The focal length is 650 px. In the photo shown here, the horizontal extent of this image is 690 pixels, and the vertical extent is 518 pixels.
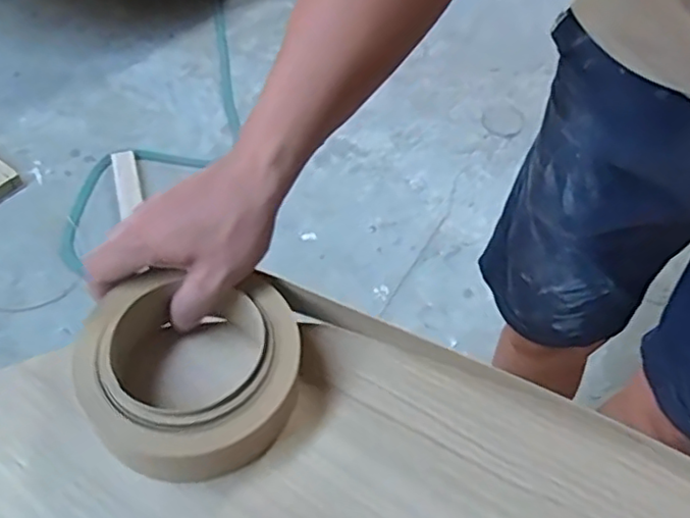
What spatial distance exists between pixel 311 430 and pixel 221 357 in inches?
3.12

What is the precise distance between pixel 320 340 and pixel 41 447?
0.197 meters

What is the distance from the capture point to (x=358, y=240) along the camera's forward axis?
4.642 ft

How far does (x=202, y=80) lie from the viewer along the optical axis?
5.736 feet

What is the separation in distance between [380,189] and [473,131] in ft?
1.048

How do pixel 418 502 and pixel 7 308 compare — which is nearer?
pixel 418 502

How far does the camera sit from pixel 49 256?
1.347 meters

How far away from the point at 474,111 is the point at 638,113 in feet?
4.019

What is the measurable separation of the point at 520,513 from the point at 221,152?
1301mm

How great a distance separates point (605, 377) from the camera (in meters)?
1.199

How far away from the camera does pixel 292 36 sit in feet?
1.294

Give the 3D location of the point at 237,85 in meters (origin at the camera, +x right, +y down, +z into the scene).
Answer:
(-0.274, -0.445, 1.651)

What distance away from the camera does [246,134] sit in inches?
15.91

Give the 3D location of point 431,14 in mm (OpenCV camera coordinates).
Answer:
(53, -150, 397)

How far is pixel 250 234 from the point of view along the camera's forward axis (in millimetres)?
407

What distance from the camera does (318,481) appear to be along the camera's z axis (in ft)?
1.332

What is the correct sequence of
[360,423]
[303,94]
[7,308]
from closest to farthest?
[303,94], [360,423], [7,308]

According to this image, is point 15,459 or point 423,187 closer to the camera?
point 15,459

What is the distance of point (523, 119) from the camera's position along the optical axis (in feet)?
5.432

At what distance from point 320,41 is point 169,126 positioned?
1.296 m

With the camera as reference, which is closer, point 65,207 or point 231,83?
point 65,207

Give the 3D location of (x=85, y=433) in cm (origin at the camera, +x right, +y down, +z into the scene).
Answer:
(-16.6, 11.2, 41.1)

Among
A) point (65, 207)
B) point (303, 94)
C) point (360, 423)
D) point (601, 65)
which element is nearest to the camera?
point (303, 94)
